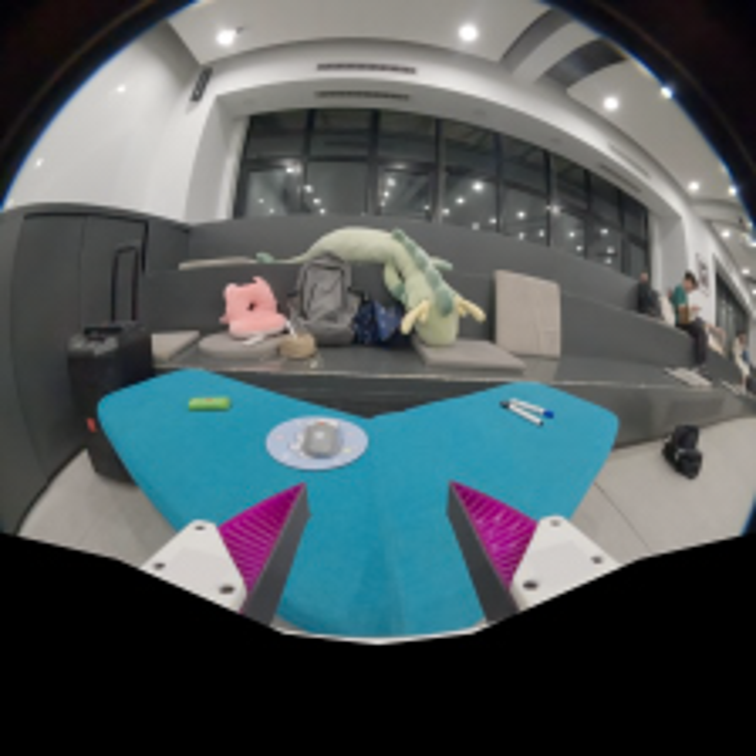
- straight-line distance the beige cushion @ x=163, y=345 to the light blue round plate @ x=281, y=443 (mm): 1014
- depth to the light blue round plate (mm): 535
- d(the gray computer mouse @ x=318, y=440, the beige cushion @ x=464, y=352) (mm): 933
